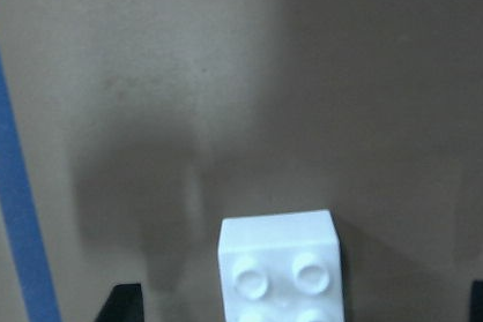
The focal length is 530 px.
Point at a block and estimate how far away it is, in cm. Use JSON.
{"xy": [279, 259], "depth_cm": 14.3}
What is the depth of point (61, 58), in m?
0.15
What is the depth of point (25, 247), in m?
0.16
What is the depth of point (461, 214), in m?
0.16
